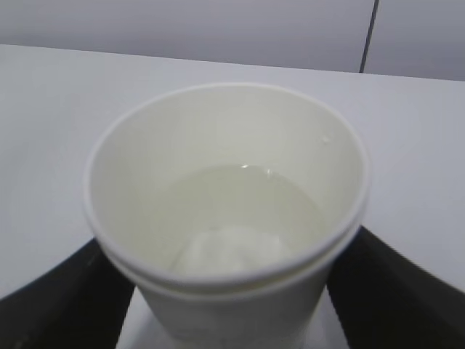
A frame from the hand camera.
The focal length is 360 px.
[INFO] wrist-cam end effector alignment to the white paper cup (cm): left: 1.3 / up: 3.2
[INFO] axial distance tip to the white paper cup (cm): 1.7
